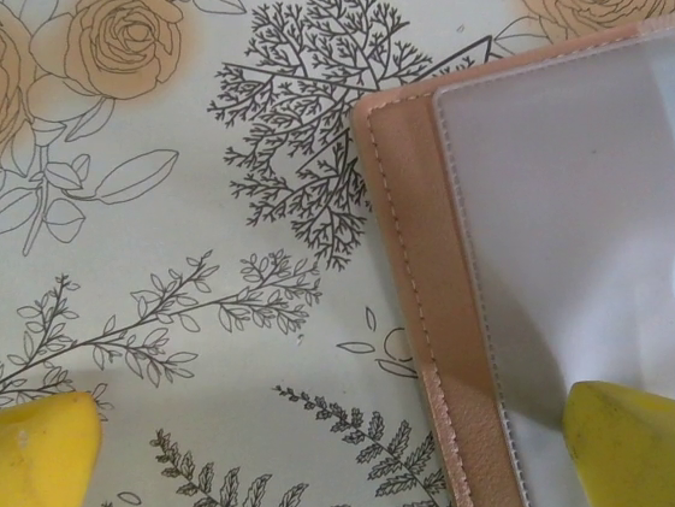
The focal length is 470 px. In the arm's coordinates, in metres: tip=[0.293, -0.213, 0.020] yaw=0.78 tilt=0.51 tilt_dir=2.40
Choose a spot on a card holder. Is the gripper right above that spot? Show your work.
Card holder: at (438, 311)
Going straight down, the gripper lands at: (331, 402)
Offset right in the picture ≈ 0.022 m
Offset up in the picture ≈ 0.019 m
Picture right, in the arm's axes = (cos(yaw), sin(yaw)) = (cos(0.78), sin(0.78)) = (0.711, 0.703)
Picture up, in the arm's axes = (-sin(yaw), cos(yaw)) = (-0.703, 0.711)
Move = offset right × picture right + offset up × picture up = 0.022 × (0.711, 0.703) + 0.019 × (-0.703, 0.711) = (0.002, 0.029) m
New position = tip + move = (0.293, -0.213) + (0.002, 0.029) = (0.295, -0.184) m
Length of the move = √(0.002² + 0.029²) = 0.029 m
Lined up (within 0.02 m)? 0.029 ≥ 0.02, so no
